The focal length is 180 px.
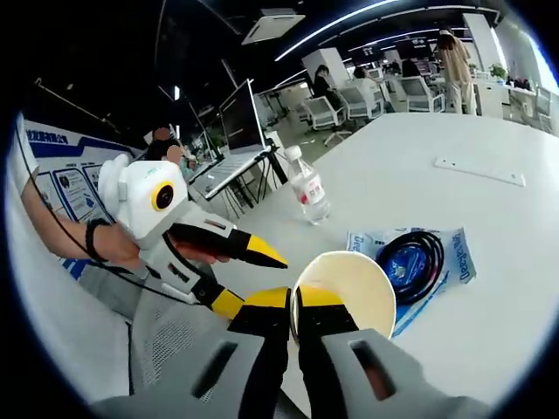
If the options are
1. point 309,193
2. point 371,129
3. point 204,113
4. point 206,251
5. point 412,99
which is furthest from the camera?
point 204,113

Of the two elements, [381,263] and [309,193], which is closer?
[381,263]

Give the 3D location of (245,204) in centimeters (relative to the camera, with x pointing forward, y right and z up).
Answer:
(189.8, -44.7, -1.2)

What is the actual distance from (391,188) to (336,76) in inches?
223.07

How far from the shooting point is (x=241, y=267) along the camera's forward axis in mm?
389

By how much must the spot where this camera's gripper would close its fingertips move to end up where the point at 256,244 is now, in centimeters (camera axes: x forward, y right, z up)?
(5.5, -4.4, 1.3)

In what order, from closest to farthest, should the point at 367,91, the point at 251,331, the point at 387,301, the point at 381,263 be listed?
the point at 251,331 → the point at 387,301 → the point at 381,263 → the point at 367,91

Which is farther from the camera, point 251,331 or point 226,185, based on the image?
point 226,185

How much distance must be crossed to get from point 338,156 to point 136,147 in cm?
528.8

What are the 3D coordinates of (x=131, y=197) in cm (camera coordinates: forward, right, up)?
(10.3, -12.0, 0.4)

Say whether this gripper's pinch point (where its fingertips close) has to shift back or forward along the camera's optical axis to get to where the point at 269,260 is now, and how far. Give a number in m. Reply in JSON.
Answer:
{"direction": "forward", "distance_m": 0.057}

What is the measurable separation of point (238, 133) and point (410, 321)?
0.752 meters

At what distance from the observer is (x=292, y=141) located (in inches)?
175.40

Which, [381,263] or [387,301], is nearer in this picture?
[387,301]

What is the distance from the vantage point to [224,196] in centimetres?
180.6

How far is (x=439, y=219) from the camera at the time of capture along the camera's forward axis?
251 mm

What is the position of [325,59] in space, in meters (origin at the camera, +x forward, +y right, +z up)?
(4.178, 1.090, 4.276)

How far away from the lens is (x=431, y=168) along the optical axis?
367 millimetres

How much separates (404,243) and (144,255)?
0.310 meters

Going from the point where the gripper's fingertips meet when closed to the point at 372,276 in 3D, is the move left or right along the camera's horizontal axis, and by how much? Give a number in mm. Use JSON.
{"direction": "right", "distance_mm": 45}

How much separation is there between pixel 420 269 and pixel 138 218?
0.296m

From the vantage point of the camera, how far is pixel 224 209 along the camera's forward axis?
1.793m

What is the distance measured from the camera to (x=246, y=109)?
1.784 feet

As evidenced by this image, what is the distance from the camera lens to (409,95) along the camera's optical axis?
5.913ft

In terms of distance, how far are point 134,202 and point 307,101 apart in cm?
331.4

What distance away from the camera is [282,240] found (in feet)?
1.347

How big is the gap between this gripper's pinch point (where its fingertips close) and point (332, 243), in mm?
223
